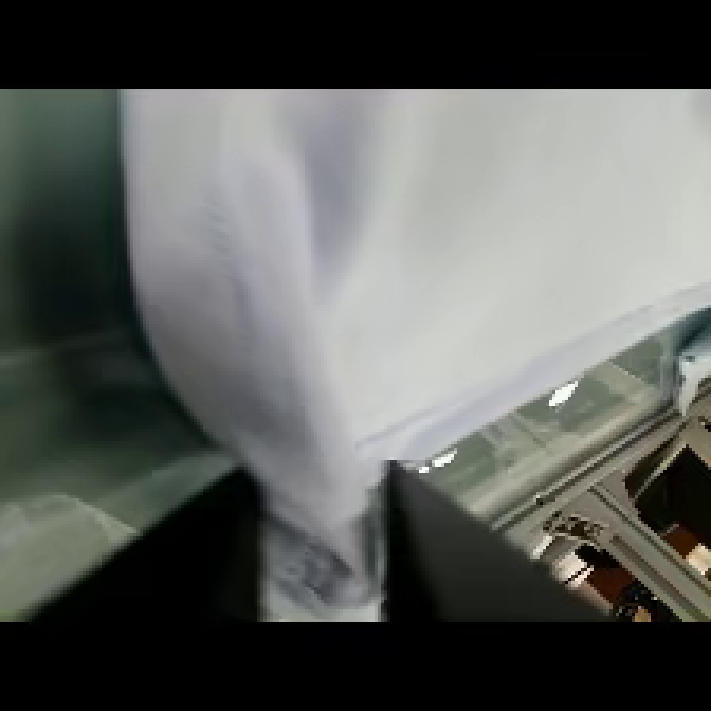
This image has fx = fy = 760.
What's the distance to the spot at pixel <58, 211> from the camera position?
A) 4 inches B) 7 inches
A
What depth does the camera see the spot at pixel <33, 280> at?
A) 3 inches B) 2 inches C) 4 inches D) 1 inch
C
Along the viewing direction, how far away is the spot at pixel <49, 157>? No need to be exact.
4 inches
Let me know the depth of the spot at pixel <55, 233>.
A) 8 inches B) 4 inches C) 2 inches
B
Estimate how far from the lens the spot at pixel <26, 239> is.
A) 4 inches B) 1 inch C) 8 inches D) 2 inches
A
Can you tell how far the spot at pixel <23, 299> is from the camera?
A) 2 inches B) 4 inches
B
